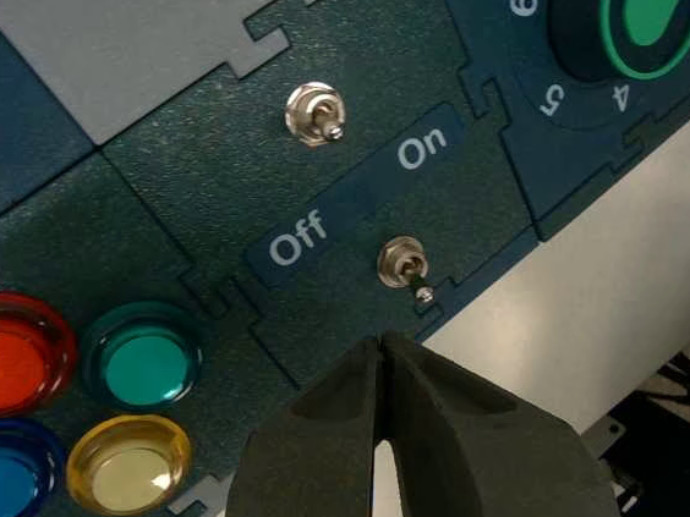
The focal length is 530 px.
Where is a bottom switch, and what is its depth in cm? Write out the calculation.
Pixel: (403, 267)
Edges: (377, 274), (429, 266)
Apparent size = √((429 - 377)² + (274 - 266)²) = 53 px
True size ≈ 1.6 cm
Distance from the camera = focal length · true size / apparent size = 530 · 1.6 / 53 = 16.0 cm
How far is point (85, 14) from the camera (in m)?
0.115
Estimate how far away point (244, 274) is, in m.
0.148
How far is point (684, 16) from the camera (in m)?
0.159
